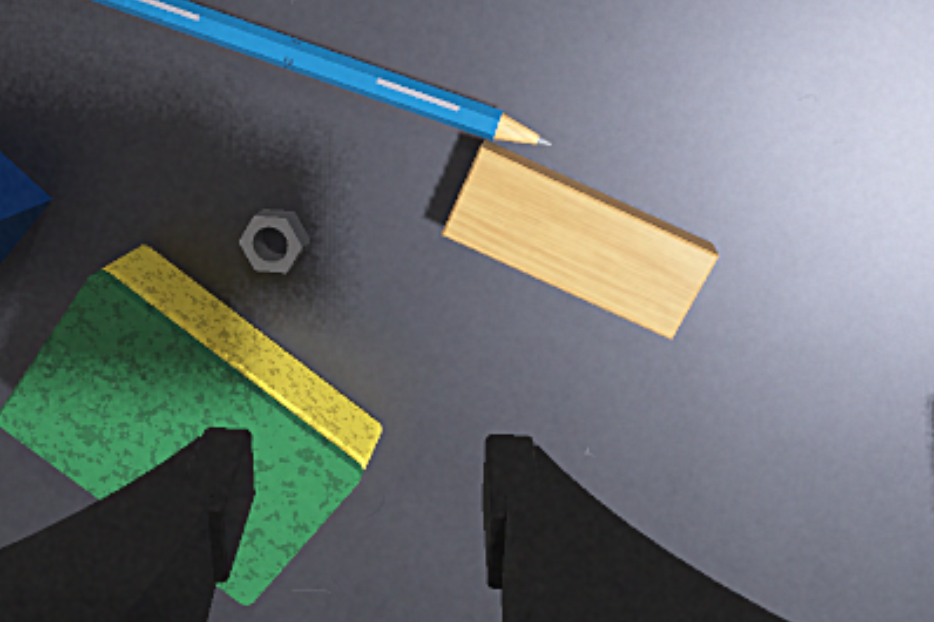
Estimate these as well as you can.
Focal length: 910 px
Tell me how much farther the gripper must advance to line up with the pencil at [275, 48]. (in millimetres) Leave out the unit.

116

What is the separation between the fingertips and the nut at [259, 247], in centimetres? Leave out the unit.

12.2

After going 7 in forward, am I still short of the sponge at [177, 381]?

No

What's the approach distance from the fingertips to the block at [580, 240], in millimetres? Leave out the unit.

95

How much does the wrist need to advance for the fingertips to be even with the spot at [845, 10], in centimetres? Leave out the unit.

10.5

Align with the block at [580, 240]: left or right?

right

